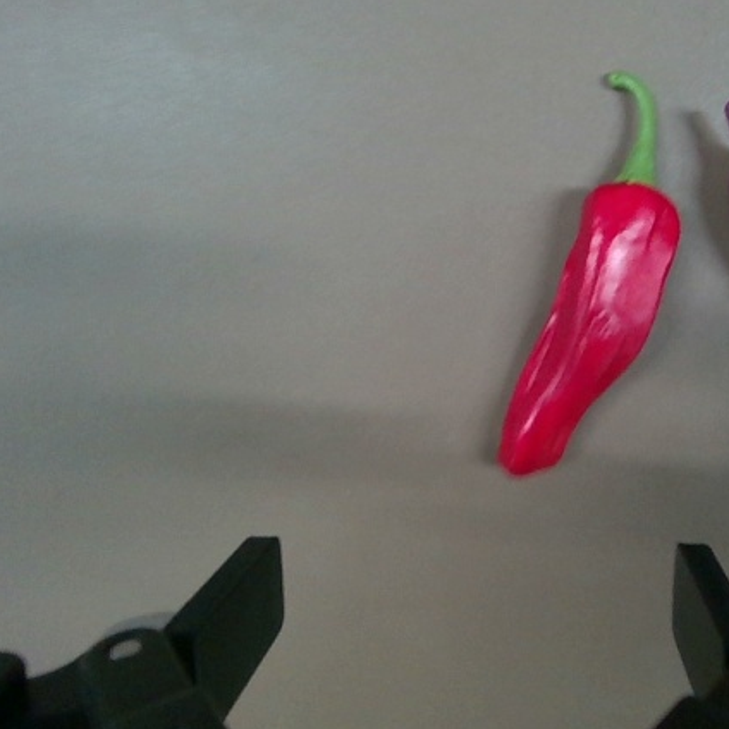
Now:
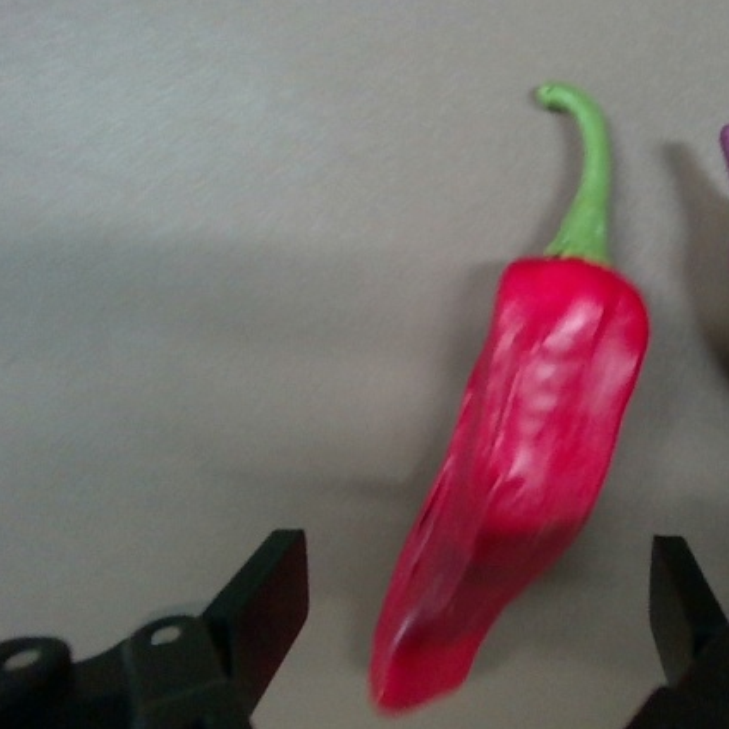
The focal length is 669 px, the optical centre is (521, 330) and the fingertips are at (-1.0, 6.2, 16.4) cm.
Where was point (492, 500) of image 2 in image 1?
[591, 329]
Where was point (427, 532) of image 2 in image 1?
[540, 359]
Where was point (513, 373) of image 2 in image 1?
[602, 254]
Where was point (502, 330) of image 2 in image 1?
[595, 228]
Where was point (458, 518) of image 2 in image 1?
[565, 345]
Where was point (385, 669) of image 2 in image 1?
[518, 442]
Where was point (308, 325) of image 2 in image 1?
[453, 231]
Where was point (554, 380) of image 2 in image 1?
[626, 258]
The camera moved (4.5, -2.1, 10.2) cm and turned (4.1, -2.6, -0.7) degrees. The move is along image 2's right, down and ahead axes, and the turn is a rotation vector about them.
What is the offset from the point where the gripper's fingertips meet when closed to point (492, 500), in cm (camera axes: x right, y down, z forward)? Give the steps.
Match in image 1: (591, 329)
Lens distortion: small
With the camera's turn undone = (591, 329) rotated by (-4.1, 2.6, 0.7) degrees = (622, 378)
Disparity in x = 622 - 492 = 130 px
Pixels from centre = 622 - 521 = 101 px
Depth = (focal length * move right - pixels from centre * move ahead) / disparity = (669 * 4.5 - 101 * 10.2) / 130 = (3010.5 - 1030.2) / 130 = 1980.3 / 130 = 15.2 cm
Right of the camera = (x - centre x) * depth / focal length = (492 - 521) * 15.2 / 669 = -0.7 cm
Down from the camera = (y - centre y) * depth / focal length = (500 - 330) * 15.2 / 669 = 3.9 cm
Offset = (right, down, depth) - fingertips = (-0.7, 3.9, 15.2) - (-1.0, 6.2, 16.4) = (0.3, -2.3, -1.2) cm
Between the fingers? no
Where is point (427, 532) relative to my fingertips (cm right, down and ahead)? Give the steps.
Match in image 1: (540, 359)
Lens distortion: small
With the camera's turn undone = (540, 359) rotated by (-4.1, 2.6, 0.7) degrees = (570, 408)
Disparity in x = 570 - 427 = 143 px
Pixels from centre = 570 - 521 = 49 px
Depth = (focal length * move right - pixels from centre * move ahead) / disparity = (669 * 4.5 - 49 * 10.2) / 143 = (3010.5 - 499.8) / 143 = 2510.7 / 143 = 17.6 cm
Right of the camera = (x - centre x) * depth / focal length = (427 - 521) * 17.6 / 669 = -2.5 cm
Down from the camera = (y - centre y) * depth / focal length = (532 - 330) * 17.6 / 669 = 5.3 cm
Offset = (right, down, depth) - fingertips = (-2.5, 5.3, 17.6) - (-1.0, 6.2, 16.4) = (-1.5, -0.9, 1.2) cm
Between the fingers? maybe
